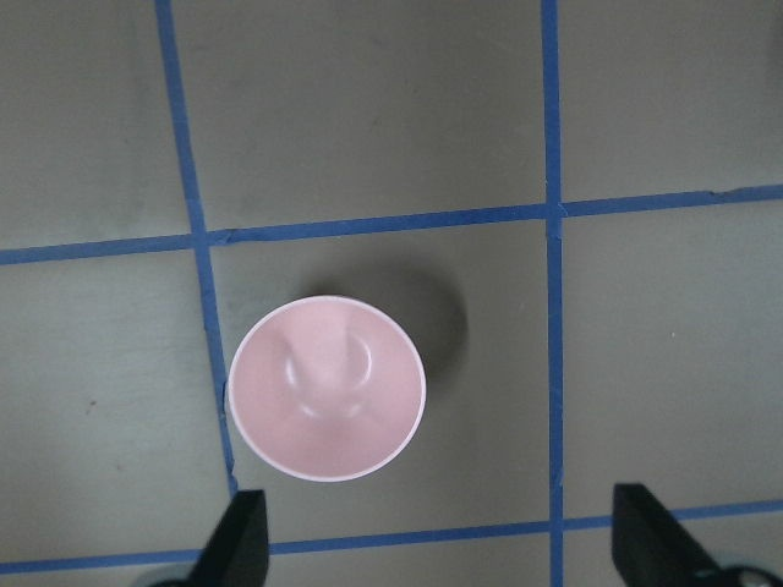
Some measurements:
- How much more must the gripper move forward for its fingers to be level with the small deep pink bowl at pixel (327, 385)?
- 232 mm.
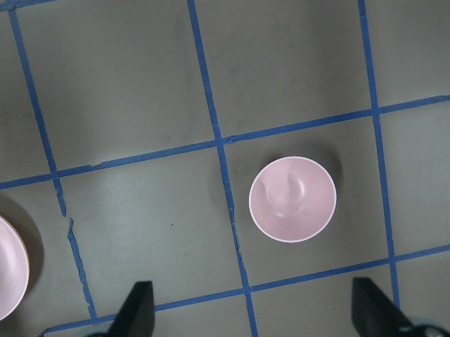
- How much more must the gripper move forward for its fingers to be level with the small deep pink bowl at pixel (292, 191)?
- 330 mm.
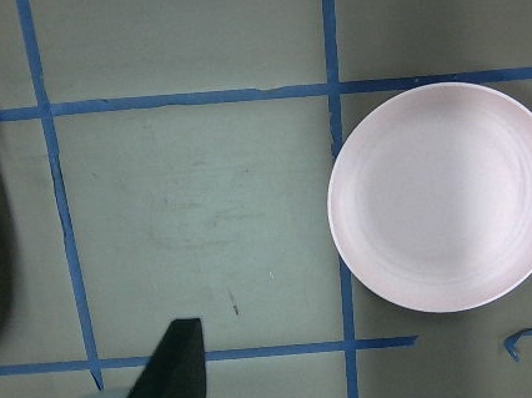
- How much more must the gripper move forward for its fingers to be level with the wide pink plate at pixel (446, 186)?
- 346 mm.
